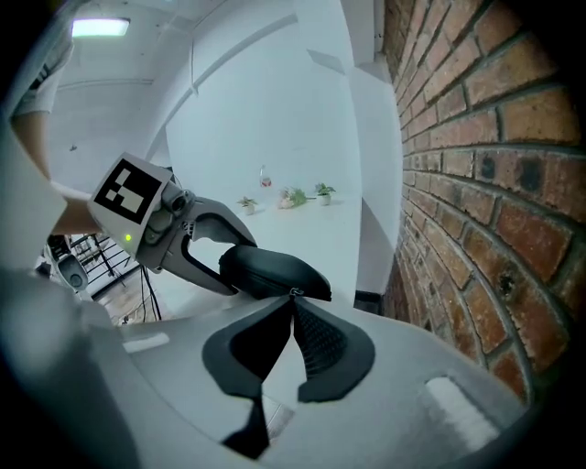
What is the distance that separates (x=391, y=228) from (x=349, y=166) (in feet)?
1.236

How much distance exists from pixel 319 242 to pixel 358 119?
1.994 feet

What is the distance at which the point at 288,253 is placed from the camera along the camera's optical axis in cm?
26.3

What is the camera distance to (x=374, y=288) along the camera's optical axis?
30.78 inches

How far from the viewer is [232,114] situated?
32.12 inches

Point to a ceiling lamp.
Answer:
(100, 27)

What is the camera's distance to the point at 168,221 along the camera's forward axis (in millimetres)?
113

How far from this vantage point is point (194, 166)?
51.05 inches

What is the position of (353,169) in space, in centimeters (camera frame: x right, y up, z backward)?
(30.0, 28.9, -62.3)

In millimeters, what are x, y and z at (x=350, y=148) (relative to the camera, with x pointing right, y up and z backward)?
(277, 386, -591)

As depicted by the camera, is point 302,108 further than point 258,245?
Yes

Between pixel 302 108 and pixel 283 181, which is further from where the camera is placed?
pixel 283 181

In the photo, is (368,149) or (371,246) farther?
(371,246)

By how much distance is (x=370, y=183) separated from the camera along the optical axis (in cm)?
58.6

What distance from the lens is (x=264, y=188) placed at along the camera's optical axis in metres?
0.737

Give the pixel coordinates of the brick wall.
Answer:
(493,182)

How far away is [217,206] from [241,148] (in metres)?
0.961

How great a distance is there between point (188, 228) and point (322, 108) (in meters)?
0.792

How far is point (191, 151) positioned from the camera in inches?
48.55
